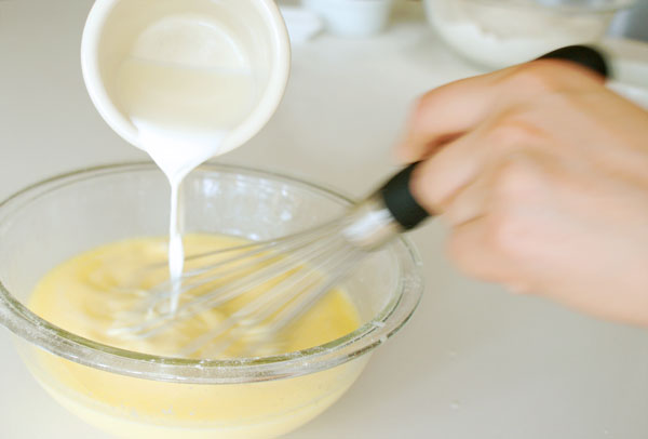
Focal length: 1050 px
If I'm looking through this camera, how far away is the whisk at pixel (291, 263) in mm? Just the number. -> 502
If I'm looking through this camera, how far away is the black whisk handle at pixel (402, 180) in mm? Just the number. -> 433
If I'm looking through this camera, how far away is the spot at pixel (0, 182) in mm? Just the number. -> 583
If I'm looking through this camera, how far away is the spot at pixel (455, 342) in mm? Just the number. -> 538
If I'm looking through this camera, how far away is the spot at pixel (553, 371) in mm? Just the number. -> 529
